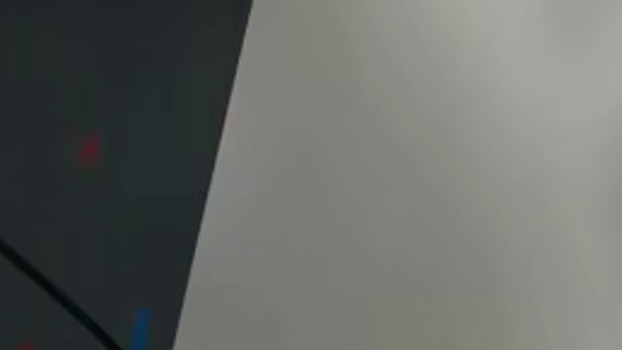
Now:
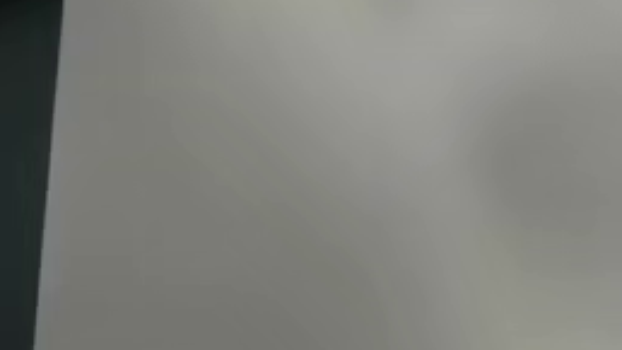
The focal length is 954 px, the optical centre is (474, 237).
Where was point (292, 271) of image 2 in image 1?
[430, 279]
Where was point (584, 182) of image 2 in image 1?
out of view
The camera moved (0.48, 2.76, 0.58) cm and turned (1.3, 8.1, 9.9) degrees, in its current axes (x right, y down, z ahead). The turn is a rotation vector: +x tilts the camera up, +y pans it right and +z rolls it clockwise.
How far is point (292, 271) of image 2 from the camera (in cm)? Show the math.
Same point in image 1: (430, 279)
Lens distortion: small
Corrected for the turn = (430, 279) rotated by (-1.3, -8.1, -9.9) degrees = (304, 320)
Parallax in y = 320 - 271 = 49 px
Pixels from centre = 320 - 237 = 83 px
Depth = (focal length × move down - pixels from centre × move ahead) / parallax = (954 × 2.76 - 83 × 0.58) / 49 = (2633.04 - 48.14) / 49 = 2584.9 / 49 = 52.8 cm
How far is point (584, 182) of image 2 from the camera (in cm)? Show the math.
Same point in image 1: out of view, so can't triangulate
Depth by eye ≈ 56.0 cm
